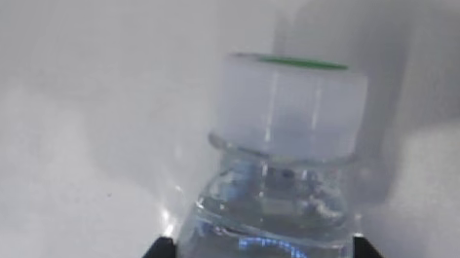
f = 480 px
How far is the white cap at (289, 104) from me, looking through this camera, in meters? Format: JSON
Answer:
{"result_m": 0.132}
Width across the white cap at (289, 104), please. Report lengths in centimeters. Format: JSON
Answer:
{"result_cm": 4.0}
